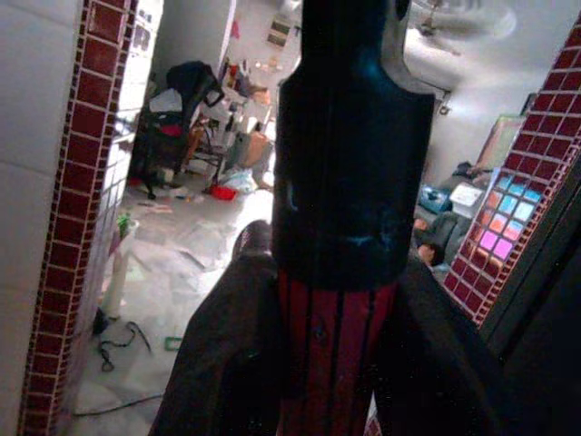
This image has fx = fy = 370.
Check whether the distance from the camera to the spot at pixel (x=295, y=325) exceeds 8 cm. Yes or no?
No
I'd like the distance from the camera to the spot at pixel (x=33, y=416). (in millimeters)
754 mm
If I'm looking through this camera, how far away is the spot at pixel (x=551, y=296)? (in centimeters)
83.4 cm
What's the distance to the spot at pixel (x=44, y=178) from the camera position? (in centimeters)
61.8 cm
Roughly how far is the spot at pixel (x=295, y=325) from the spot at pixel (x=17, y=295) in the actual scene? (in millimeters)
802 mm
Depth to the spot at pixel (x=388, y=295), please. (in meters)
0.063 m
